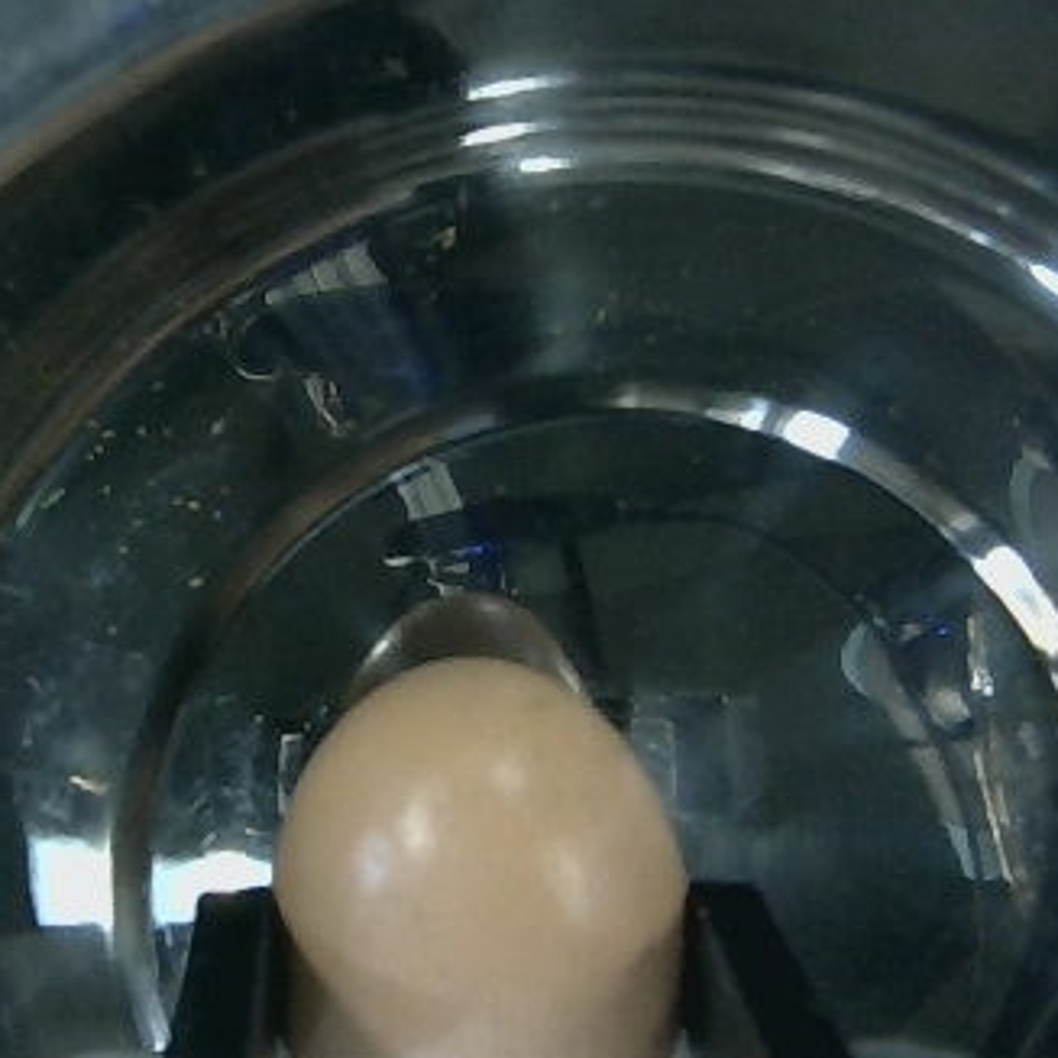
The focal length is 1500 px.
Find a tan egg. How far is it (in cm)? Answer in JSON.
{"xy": [477, 923], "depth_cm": 13.3}
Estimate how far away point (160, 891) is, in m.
0.19
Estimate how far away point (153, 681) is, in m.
0.19
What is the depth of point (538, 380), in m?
0.20
